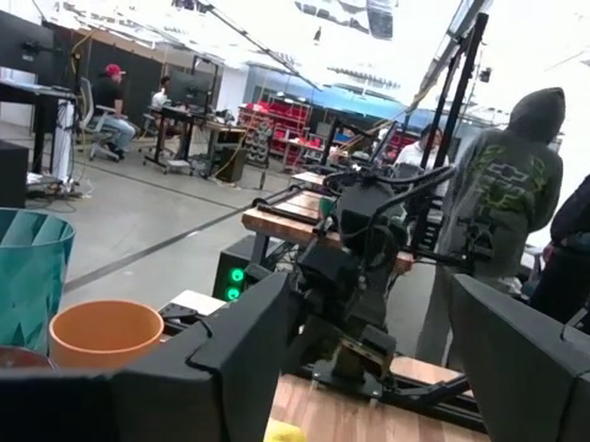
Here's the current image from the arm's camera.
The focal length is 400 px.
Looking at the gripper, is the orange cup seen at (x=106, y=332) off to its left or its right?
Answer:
left
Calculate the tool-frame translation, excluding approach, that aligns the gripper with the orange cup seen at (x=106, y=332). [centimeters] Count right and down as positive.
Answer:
[-21.0, 14.7]
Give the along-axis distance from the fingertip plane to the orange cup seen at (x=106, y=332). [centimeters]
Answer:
18.8
